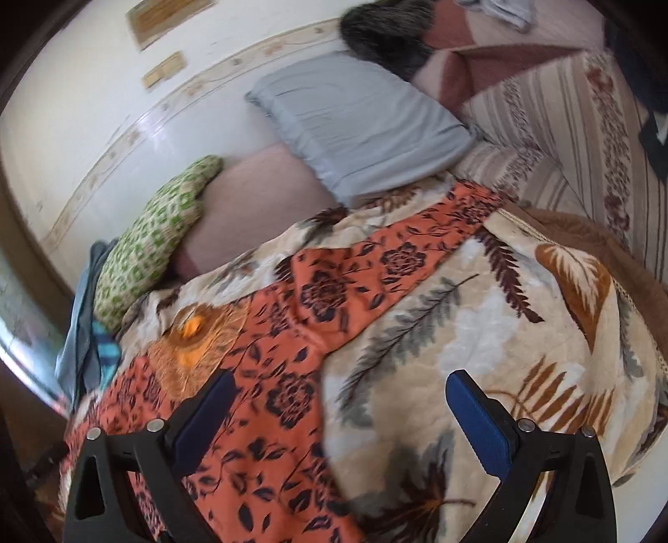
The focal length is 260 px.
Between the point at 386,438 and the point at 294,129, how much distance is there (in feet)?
2.009

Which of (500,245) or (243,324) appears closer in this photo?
(500,245)

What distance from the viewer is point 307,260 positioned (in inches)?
16.11

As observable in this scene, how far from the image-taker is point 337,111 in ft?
1.584

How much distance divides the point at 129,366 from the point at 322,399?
0.520m

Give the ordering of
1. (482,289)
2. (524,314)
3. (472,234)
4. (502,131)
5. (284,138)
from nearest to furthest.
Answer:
(524,314) < (482,289) < (472,234) < (502,131) < (284,138)

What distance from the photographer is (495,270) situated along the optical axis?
11.62 inches

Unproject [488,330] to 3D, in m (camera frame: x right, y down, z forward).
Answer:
(0.162, 0.039, 0.243)

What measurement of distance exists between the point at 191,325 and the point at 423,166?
1.923 ft

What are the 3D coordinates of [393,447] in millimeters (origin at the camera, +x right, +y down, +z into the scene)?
(47, 133, 191)

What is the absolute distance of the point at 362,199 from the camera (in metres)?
0.521

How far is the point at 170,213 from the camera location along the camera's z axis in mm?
535

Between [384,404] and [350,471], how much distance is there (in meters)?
0.073

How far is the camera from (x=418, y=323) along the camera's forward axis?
0.296 meters

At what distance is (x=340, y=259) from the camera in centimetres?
41.3

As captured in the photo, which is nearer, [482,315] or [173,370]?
[482,315]

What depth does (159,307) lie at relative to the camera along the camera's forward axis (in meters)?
0.556

